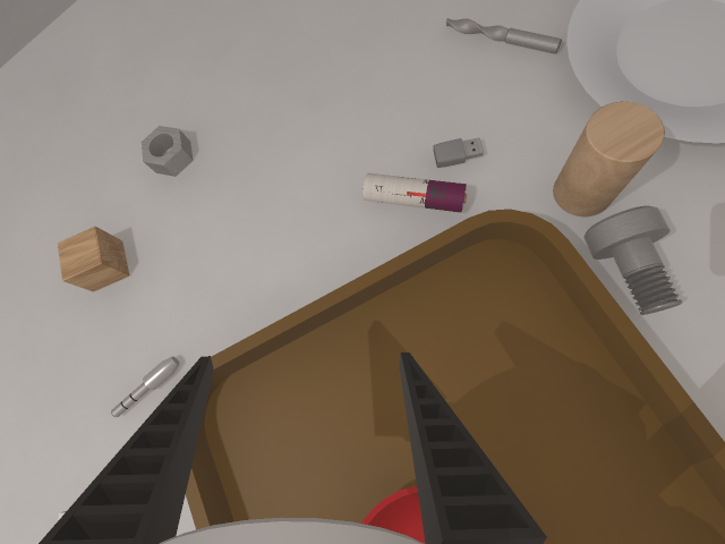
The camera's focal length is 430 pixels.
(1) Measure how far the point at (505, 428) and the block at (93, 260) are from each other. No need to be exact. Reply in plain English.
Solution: ~28 centimeters
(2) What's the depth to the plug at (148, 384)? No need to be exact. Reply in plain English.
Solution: 27 centimeters from the camera.
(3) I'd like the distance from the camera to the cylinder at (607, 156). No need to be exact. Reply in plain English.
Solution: Its depth is about 22 centimeters.
